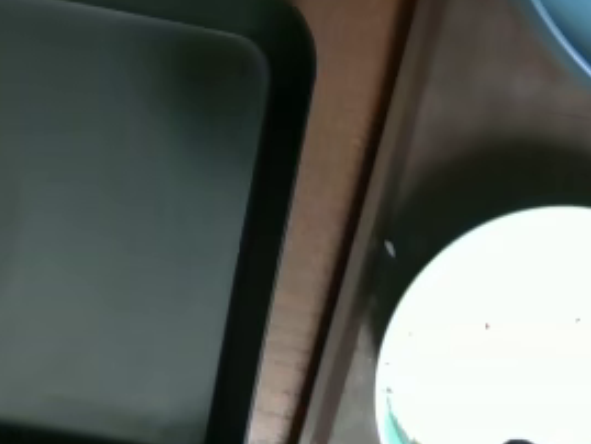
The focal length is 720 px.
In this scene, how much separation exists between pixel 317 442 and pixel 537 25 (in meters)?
0.172

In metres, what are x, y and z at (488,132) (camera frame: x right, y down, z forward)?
(0.074, -0.034, 0.282)

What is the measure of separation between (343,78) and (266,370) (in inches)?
4.59

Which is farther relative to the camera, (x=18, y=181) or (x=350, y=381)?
(x=350, y=381)

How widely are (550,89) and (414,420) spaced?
138mm

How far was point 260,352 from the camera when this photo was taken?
242mm

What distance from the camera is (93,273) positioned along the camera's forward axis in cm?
26.5

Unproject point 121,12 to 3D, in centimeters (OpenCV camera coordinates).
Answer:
(-6.4, -7.7, 25.8)

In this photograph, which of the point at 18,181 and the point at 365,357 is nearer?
the point at 18,181

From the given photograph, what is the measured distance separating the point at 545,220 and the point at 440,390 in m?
0.078

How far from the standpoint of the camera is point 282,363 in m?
0.280

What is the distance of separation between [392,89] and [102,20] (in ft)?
0.366

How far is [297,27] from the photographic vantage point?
9.29 inches

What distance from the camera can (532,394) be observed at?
0.283 metres

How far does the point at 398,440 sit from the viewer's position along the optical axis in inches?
10.15

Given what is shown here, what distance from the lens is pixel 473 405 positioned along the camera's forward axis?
0.279 metres

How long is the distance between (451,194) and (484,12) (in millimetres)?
70

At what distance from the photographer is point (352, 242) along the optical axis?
27.6cm

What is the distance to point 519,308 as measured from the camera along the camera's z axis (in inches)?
10.99

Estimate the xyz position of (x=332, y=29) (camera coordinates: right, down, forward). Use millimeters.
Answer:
(14, -72, 272)
